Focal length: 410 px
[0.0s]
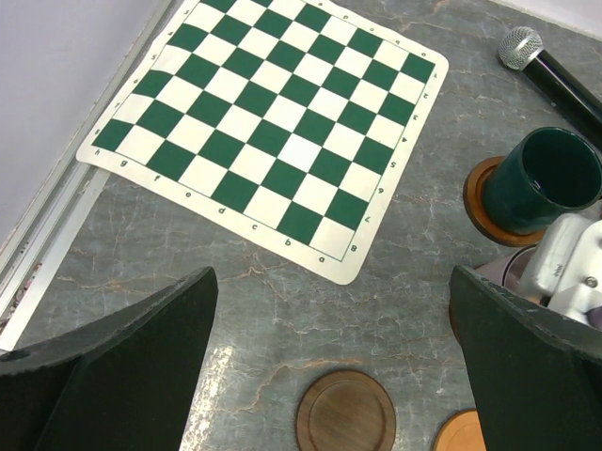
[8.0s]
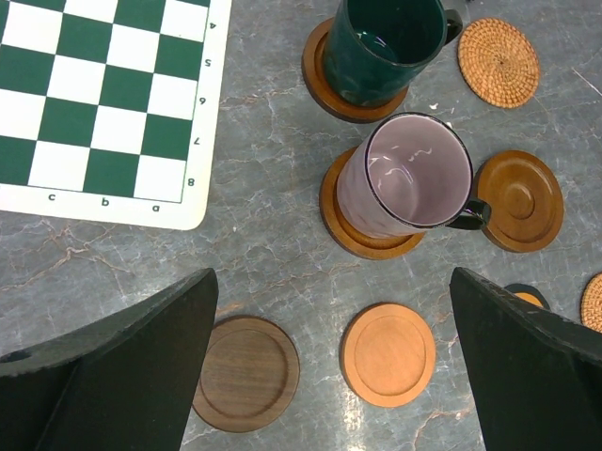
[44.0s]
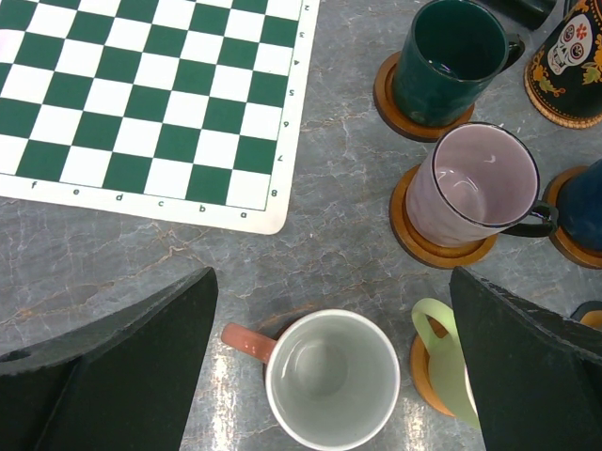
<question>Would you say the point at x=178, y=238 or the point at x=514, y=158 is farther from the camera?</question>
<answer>The point at x=178, y=238</answer>
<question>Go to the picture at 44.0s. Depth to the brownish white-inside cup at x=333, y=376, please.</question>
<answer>About 13.2 inches</answer>
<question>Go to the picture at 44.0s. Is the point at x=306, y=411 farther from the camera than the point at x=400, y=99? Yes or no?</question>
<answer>No</answer>
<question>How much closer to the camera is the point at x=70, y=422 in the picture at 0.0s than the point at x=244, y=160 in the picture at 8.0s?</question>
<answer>11.6 inches</answer>
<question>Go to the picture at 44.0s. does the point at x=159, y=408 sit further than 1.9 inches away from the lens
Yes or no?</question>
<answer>Yes</answer>
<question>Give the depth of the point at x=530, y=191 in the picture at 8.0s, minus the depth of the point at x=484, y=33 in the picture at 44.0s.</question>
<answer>2.2 inches</answer>
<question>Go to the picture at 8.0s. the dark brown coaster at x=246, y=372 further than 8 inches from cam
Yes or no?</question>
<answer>Yes</answer>
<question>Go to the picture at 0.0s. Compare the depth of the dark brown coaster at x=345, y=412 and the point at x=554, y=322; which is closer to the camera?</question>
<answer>The point at x=554, y=322</answer>
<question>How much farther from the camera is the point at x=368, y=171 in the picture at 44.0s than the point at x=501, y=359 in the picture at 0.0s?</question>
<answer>11.9 inches</answer>
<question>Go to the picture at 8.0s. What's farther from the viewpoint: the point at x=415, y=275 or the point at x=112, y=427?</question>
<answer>The point at x=415, y=275</answer>
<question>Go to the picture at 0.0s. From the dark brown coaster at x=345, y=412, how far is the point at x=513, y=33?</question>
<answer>About 19.2 inches</answer>
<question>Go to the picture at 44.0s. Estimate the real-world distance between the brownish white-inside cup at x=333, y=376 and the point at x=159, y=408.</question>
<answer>About 10.0 inches</answer>
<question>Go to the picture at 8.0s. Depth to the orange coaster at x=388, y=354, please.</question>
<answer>About 14.0 inches</answer>
